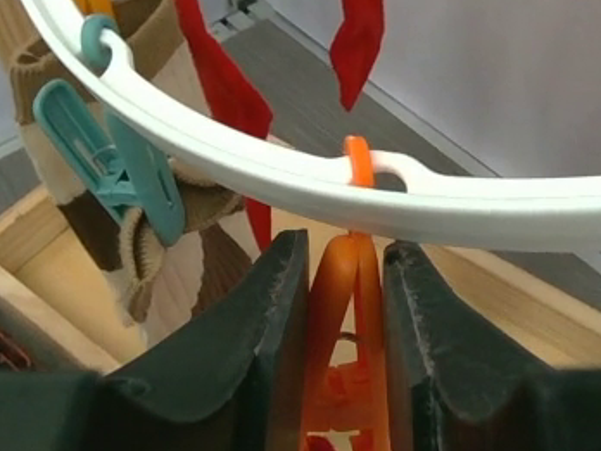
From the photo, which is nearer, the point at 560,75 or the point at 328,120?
the point at 560,75

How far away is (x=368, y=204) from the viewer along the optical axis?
0.422 feet

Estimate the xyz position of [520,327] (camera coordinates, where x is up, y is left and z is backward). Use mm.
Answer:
(-75, -164, -552)

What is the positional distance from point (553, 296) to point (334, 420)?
41.4 cm

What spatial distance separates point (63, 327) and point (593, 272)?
40.6 cm

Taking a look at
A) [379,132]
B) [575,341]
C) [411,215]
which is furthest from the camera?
[379,132]

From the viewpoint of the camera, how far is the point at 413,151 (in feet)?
2.264

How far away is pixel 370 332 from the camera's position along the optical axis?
138 millimetres

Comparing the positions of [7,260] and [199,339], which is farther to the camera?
[7,260]

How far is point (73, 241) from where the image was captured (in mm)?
647

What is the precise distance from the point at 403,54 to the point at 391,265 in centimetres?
59.3

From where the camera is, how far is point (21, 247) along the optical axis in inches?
24.65

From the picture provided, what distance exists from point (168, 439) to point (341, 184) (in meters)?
0.089

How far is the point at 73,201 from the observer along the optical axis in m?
0.222

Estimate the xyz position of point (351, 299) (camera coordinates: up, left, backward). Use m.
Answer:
(-0.013, -0.010, -0.138)

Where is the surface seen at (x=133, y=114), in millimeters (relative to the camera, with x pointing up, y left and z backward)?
(23, 35, -158)

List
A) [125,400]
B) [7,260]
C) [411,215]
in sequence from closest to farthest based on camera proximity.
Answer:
[125,400]
[411,215]
[7,260]

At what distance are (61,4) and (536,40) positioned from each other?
444 millimetres

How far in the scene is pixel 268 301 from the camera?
0.351ft

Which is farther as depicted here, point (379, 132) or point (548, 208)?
point (379, 132)

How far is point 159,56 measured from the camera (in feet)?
0.638

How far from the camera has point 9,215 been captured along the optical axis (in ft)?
2.024

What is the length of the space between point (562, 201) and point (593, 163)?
489 mm
